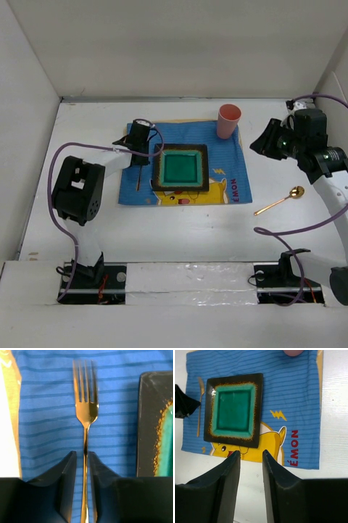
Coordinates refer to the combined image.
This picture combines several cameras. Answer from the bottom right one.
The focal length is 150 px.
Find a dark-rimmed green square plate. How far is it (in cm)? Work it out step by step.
Pixel: (259, 409)
Endpoints: (231, 444), (235, 375)
Size in pixels = sqrt((235 - 231)^2 + (444 - 375)^2) = 69 px
Physical size ≈ 20.5 cm
Distance = focal length * physical size / size in pixels = 150 * 20.5 / 69 = 44.6 cm
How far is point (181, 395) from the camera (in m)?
0.43
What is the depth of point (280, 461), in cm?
39.4
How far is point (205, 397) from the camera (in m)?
0.53
